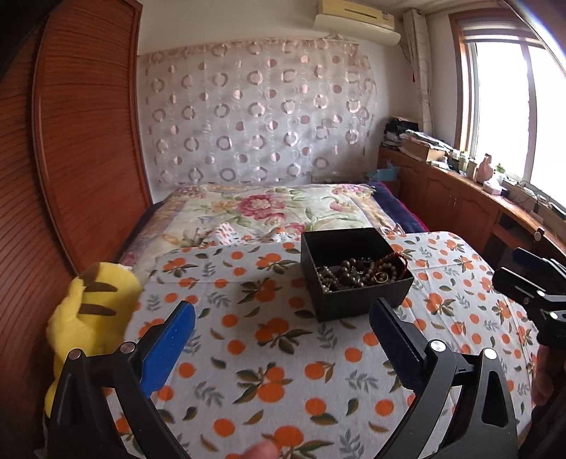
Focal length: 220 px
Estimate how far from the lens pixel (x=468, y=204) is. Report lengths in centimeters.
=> roughly 102.9 cm
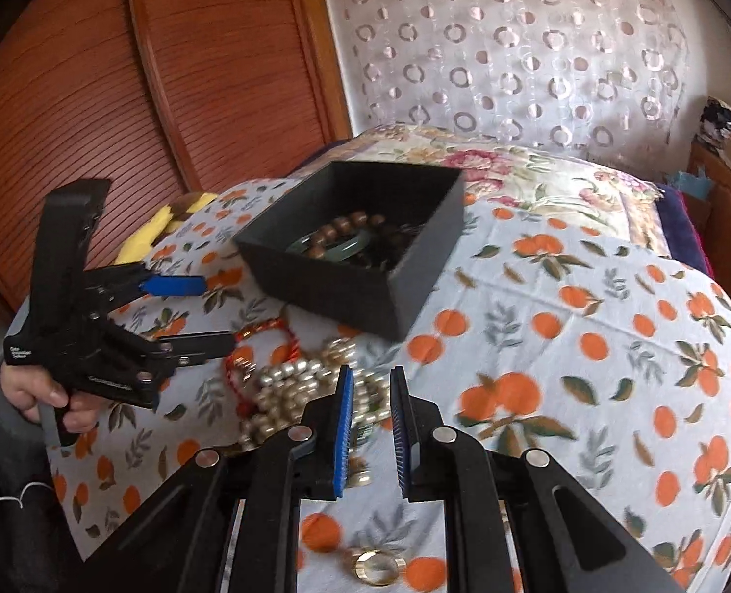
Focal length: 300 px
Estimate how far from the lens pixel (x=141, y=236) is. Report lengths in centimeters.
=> roughly 49.2 cm
